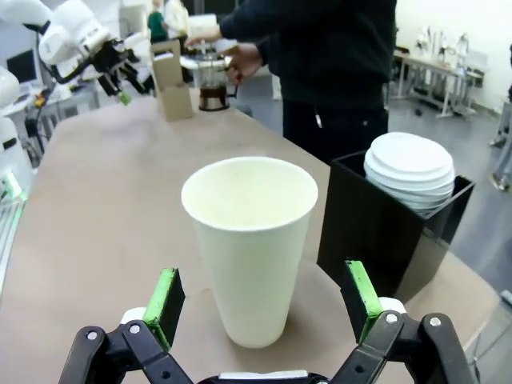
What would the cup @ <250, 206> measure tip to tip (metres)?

about 0.130m

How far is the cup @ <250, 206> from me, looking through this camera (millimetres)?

about 236mm

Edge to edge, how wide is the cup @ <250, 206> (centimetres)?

about 7.1cm

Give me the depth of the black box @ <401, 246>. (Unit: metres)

about 0.217m

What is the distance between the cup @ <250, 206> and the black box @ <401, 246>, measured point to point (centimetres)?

about 12.9cm

